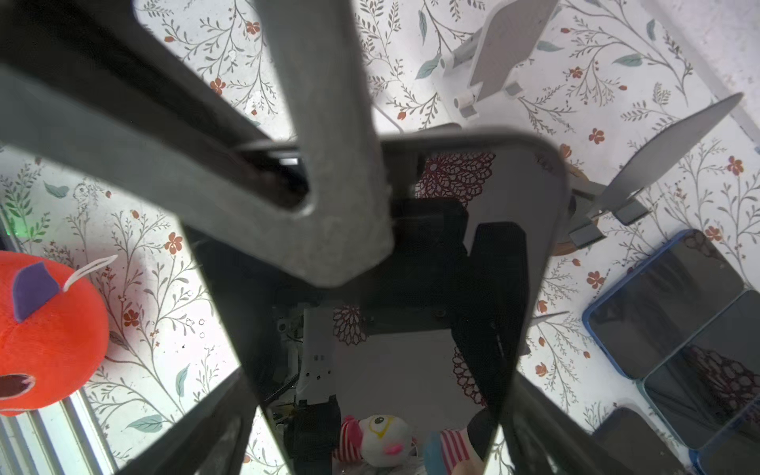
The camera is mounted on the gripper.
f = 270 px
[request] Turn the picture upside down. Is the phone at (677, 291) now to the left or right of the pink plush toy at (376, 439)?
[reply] left
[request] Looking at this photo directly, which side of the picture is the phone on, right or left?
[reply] right
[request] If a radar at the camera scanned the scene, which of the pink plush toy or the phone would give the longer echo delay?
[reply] the phone
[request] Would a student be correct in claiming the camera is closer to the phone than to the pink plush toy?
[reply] no
